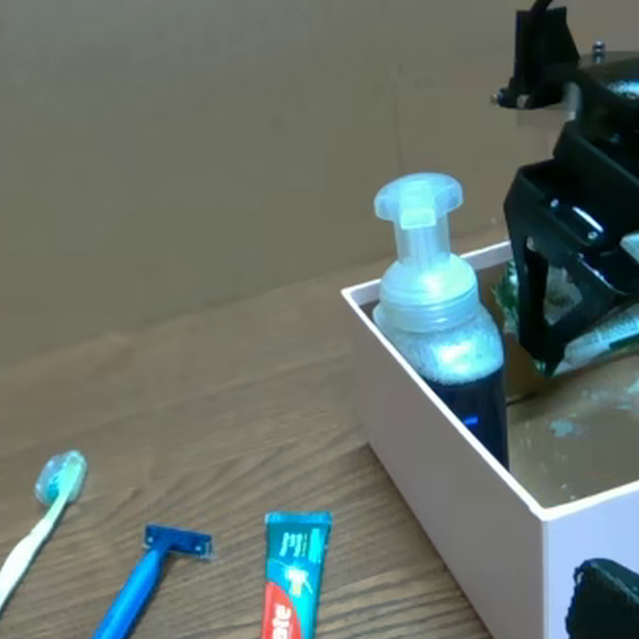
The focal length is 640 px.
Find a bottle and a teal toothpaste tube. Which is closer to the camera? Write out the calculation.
Bottle: pixel (433, 321), depth ≈ 27.0 cm
Teal toothpaste tube: pixel (297, 531), depth ≈ 33.2 cm
Depths: 27.0 < 33.2
Closer: bottle
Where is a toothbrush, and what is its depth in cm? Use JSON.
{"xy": [61, 474], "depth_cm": 41.4}
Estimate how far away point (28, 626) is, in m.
0.326
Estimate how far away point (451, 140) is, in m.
0.586
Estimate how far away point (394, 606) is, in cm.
28.9
